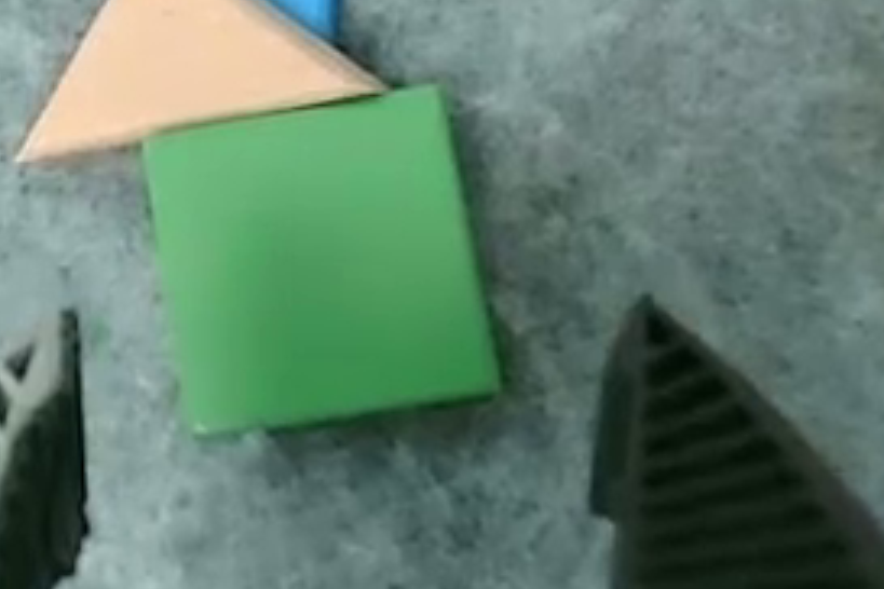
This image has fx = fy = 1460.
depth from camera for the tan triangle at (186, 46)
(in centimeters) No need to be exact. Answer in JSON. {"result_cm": 16}
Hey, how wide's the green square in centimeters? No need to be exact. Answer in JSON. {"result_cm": 3}
